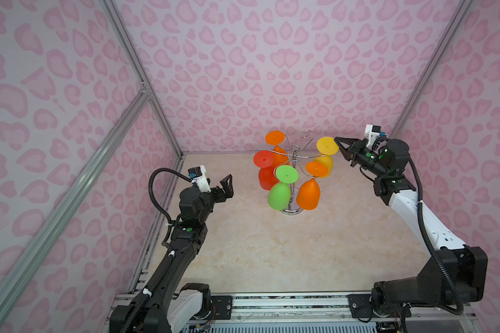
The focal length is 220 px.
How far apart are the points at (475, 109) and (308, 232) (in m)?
0.742
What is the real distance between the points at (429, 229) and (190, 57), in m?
0.973
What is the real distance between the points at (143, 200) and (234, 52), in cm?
73.6
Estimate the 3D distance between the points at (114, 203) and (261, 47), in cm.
80.4
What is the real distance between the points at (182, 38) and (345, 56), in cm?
64.4
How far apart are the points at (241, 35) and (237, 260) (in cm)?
86.9
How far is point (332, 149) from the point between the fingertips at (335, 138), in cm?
4.1
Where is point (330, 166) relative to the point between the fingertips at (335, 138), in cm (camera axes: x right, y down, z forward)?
0.9, 9.4, 8.6
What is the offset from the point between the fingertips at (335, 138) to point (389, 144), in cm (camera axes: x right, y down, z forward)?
10.3, 3.8, -15.4
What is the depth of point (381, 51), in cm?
86.3
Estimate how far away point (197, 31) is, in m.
0.810
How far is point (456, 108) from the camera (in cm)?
80.6
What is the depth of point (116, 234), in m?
0.792
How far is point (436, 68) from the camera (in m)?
0.871
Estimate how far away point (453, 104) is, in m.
0.812
